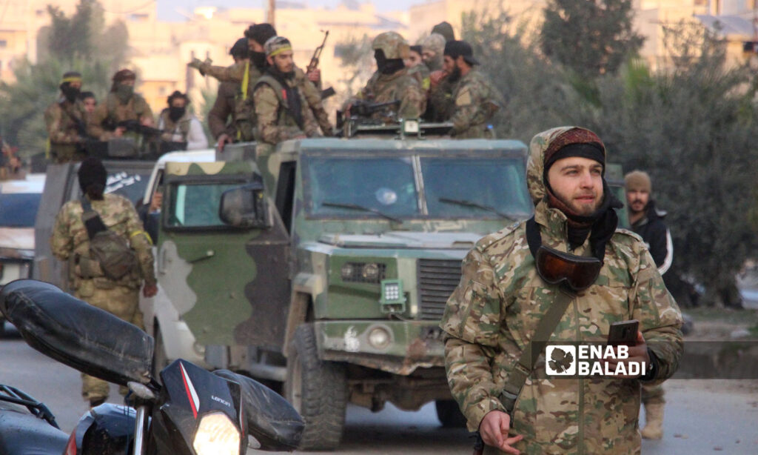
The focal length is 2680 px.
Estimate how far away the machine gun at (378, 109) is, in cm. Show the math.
Opposite edges: (349, 109), (397, 109)
Actual size ≈ 35.8 cm
Size in the image = 397 − 349 = 48 px
Distance = focal length × actual size ÷ size in the image = 2680 × 35.8 ÷ 48 = 1998.8 cm
